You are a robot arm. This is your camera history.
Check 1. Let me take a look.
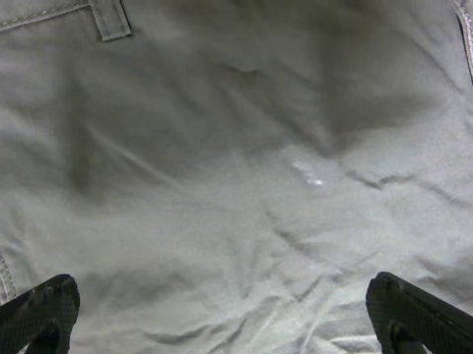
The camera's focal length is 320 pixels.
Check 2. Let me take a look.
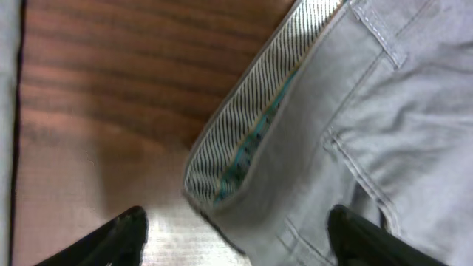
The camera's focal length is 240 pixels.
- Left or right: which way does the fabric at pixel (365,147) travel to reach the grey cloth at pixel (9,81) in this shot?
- Left
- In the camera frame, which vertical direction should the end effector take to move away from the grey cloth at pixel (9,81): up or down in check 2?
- Down
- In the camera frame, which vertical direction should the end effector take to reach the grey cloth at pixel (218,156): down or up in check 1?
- Up
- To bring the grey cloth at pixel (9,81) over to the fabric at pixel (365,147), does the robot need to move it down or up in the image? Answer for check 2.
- Down
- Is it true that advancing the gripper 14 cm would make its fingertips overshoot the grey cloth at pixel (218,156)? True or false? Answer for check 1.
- True
